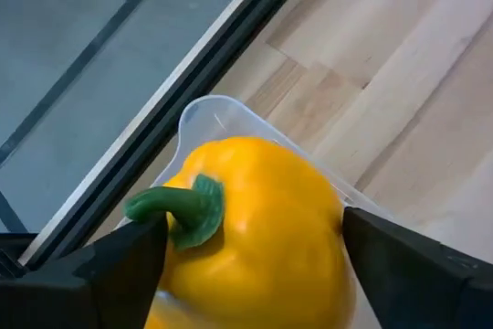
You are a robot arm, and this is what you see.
how do i move the hand so it points straight at the gripped yellow pepper, left/right and up/down
Give it in cm.
Left by 0.2 cm, then down by 0.2 cm
Camera-to-gripped yellow pepper range?
A: 8.5 cm
B: 4.1 cm
A: 8.5 cm
